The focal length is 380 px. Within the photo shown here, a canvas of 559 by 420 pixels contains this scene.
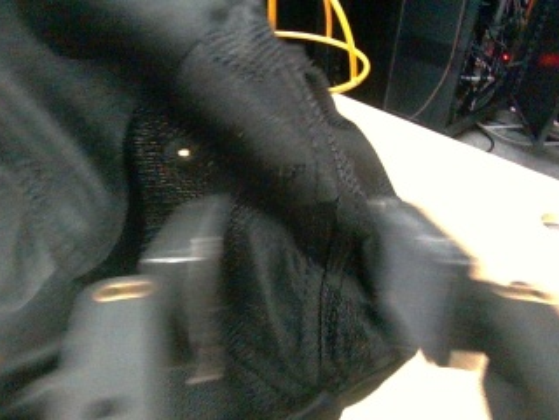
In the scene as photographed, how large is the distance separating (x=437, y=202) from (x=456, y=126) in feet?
4.934

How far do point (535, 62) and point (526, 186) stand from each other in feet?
5.516

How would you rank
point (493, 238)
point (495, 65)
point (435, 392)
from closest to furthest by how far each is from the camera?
point (435, 392) → point (493, 238) → point (495, 65)

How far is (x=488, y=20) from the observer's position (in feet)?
5.795

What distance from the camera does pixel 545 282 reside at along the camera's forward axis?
35.9 cm

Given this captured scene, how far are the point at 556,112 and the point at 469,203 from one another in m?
1.360

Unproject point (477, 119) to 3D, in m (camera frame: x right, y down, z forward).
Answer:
(0.963, -0.438, 1.883)

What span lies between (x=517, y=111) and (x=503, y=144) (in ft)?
0.706

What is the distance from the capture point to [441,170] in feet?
1.688

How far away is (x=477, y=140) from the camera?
1.856m

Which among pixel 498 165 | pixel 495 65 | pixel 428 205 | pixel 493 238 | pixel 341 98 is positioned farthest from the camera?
pixel 495 65

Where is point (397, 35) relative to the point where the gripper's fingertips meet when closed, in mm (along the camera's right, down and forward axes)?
(467, -703, 1422)

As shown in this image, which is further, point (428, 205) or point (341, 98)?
point (341, 98)

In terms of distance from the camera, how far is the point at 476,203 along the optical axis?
1.495 feet

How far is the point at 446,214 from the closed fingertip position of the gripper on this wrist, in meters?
0.376

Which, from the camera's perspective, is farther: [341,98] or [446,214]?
[341,98]

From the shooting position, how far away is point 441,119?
5.564ft

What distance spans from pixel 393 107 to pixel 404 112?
0.191ft

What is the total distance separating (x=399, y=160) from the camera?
53.7cm

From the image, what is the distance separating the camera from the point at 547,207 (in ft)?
1.476

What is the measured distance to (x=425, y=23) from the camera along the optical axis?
4.875 feet

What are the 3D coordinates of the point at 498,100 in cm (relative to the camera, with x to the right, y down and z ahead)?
(110.5, -55.2, 195.6)

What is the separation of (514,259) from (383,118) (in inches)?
13.32

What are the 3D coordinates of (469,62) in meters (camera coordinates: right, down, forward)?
(0.849, -0.663, 1.732)

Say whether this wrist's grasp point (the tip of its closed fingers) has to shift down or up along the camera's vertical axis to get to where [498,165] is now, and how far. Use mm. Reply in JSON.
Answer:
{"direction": "up", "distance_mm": 67}
